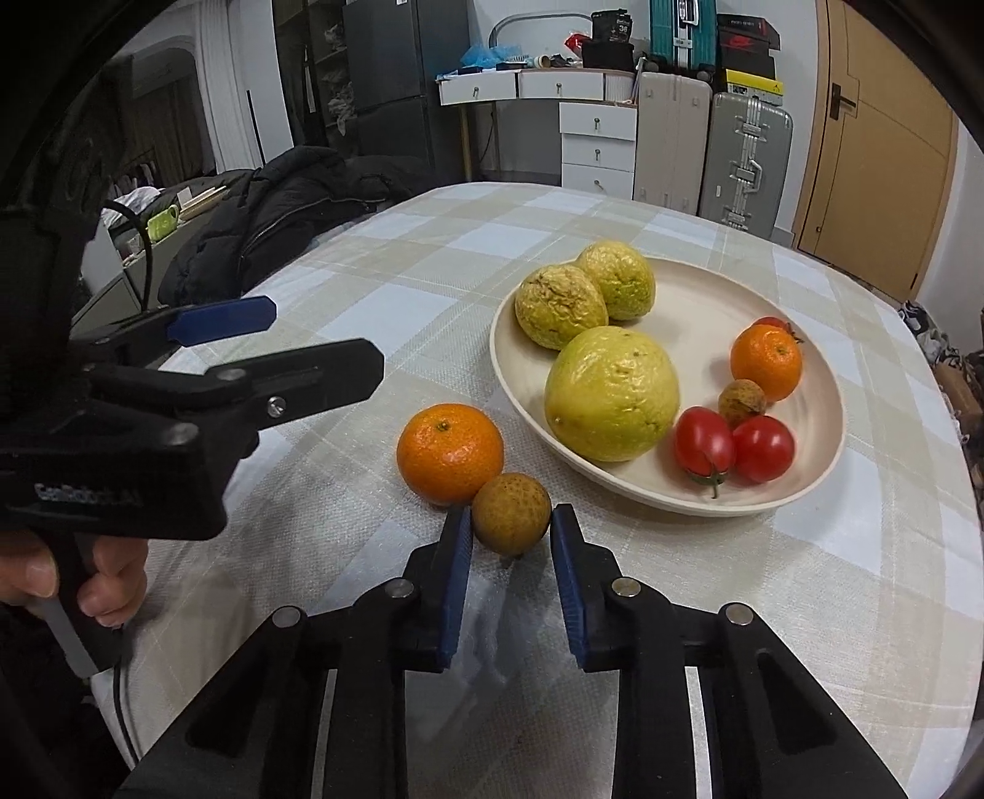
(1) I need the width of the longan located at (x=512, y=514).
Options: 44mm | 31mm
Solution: 31mm
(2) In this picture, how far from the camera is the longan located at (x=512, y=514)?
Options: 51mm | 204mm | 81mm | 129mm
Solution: 129mm
